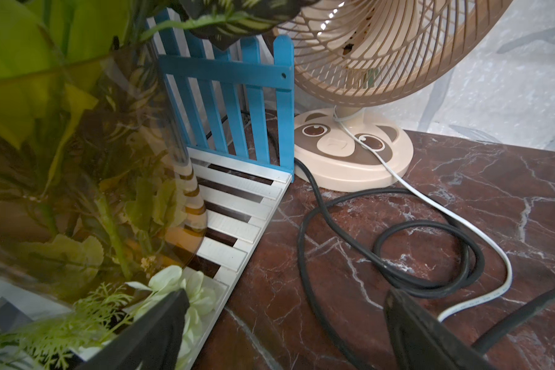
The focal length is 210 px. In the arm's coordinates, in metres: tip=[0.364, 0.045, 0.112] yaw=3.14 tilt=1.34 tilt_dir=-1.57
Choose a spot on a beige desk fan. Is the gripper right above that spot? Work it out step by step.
Beige desk fan: pixel (369, 57)
Where the gripper would land: (289, 361)
Error right in the image ≈ 0.093 m
Error up in the image ≈ 0.213 m
Image right, in the arm's axes = (cos(yaw), sin(yaw)) = (cos(3.14), sin(3.14)) = (-1.000, 0.002)
Image up, in the arm's axes = (-sin(yaw), cos(yaw)) = (-0.002, -1.000)
Move = error right × image right + error up × image up = 0.093 × (-1.000, 0.002) + 0.213 × (-0.002, -1.000) = (-0.093, -0.213) m
New position = tip + move = (0.364, 0.045) + (-0.093, -0.213) = (0.271, -0.168) m
Length of the move = √((-0.093)² + (-0.213)²) = 0.232 m
Lined up (within 0.02 m)? 0.232 ≥ 0.02, so no
